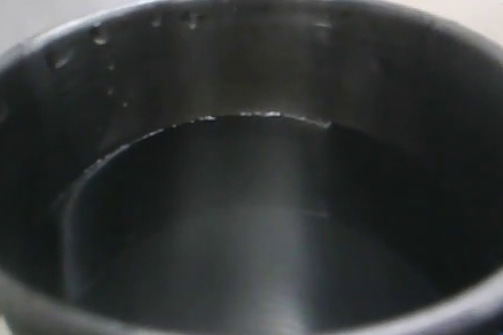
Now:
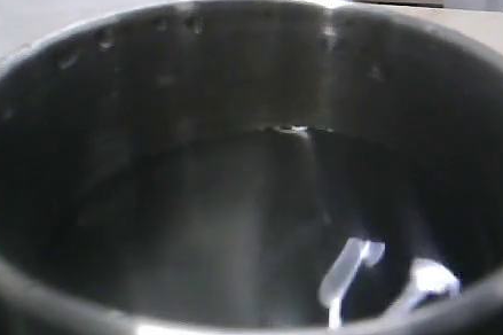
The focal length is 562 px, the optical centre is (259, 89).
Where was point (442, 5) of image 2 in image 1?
out of view
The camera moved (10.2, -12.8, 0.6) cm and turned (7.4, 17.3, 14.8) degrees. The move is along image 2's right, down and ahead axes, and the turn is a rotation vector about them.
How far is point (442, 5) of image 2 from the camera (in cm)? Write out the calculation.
Same point in image 1: out of view, so can't triangulate
Depth by eye ≈ 103.4 cm
